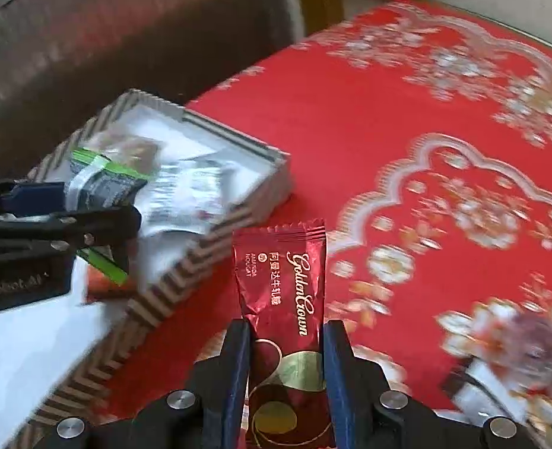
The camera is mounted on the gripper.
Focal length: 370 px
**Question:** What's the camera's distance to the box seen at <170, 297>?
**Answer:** Approximately 22 centimetres.

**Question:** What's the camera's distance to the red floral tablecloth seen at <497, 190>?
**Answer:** Approximately 24 centimetres.

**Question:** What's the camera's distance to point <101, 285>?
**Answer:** Approximately 22 centimetres.

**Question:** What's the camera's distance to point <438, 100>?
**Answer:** Approximately 31 centimetres.

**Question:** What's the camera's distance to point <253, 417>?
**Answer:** Approximately 11 centimetres.

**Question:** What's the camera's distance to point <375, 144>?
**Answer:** Approximately 29 centimetres.

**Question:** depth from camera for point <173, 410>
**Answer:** Approximately 7 centimetres.

